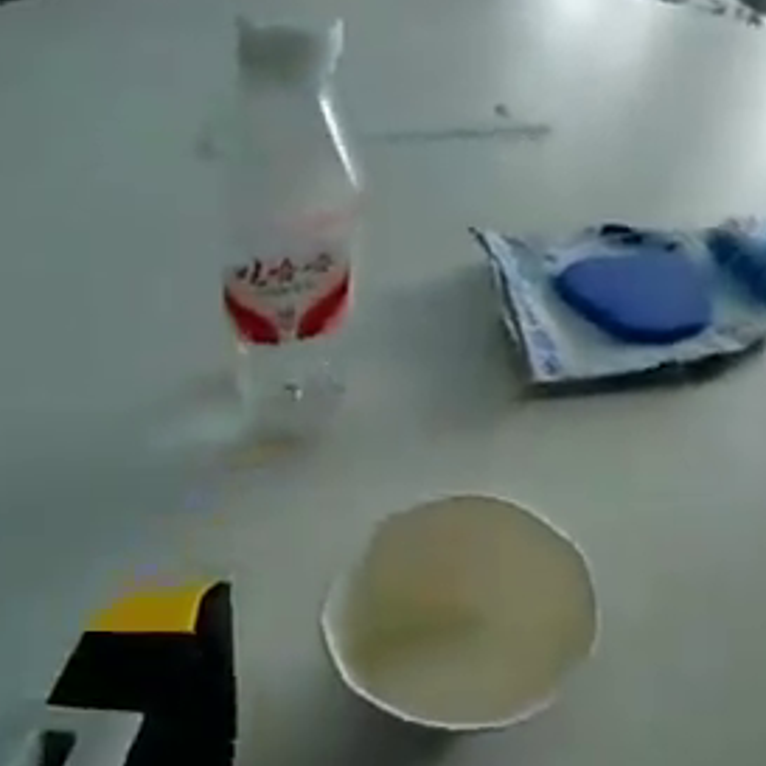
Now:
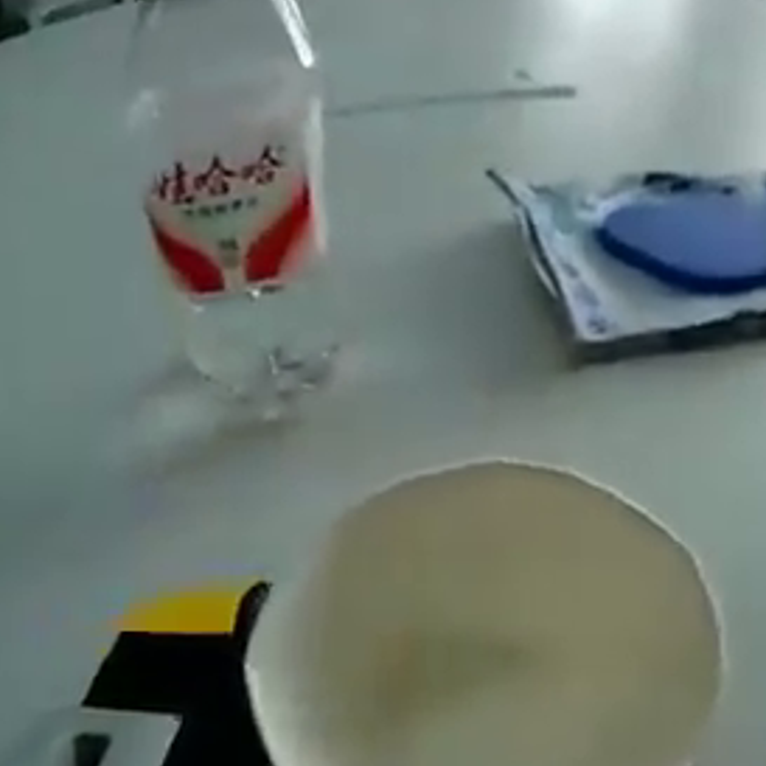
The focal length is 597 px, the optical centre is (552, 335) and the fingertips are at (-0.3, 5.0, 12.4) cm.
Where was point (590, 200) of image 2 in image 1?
[553, 252]
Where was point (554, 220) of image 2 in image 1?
[521, 270]
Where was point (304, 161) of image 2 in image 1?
[348, 258]
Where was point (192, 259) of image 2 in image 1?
[255, 321]
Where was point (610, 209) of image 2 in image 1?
[569, 260]
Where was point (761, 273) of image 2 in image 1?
[690, 327]
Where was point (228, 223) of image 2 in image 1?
[288, 299]
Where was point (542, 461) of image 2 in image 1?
[500, 494]
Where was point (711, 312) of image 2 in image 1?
[641, 362]
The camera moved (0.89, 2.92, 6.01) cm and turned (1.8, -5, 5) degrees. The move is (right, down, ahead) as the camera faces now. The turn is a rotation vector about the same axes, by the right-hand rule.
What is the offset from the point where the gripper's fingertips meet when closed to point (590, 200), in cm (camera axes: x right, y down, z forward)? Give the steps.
Same point in image 1: (553, 252)
Lens distortion: small
Without the rotation = (553, 252) rotated by (-1.8, 5, -5) degrees = (599, 269)
Shift in y = 269 − 200 = 69 px
Pixels from centre = 269 − 335 = -66 px
Depth = (focal length × move down − pixels from centre × move ahead) / shift = (597 × 2.92 − (-66) × 6.01) / 69 = (1743.24 − (-396.66)) / 69 = 2139.9 / 69 = 31.0 cm
Right of the camera ≈ 2.0 cm
Down from the camera ≈ -7.2 cm
From the fingertips = (right, down, depth) − fingertips = (2.0, -7.2, 31.0) − (-0.3, 5.0, 12.4) = (2.3, -12.2, 18.6) cm
Between the fingers? no
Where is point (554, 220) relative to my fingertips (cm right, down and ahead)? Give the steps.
Same point in image 1: (521, 270)
Lens distortion: small
Without the rotation = (521, 270) rotated by (-1.8, 5, -5) degrees = (568, 290)
Shift in y = 290 − 220 = 70 px
Pixels from centre = 290 − 335 = -45 px
Depth = (focal length × move down − pixels from centre × move ahead) / shift = (597 × 2.92 − (-45) × 6.01) / 70 = (1743.24 − (-270.45)) / 70 = 2013.69 / 70 = 28.8 cm
Right of the camera = (x − centre x) × depth / focal length = (554 − 552) × 28.8 / 597 = 0.1 cm
Down from the camera = (y − centre y) × depth / focal length = (220 − 335) × 28.8 / 597 = -5.5 cm
From the fingertips = (right, down, depth) − fingertips = (0.1, -5.5, 28.8) − (-0.3, 5.0, 12.4) = (0.4, -10.5, 16.4) cm
Between the fingers? no
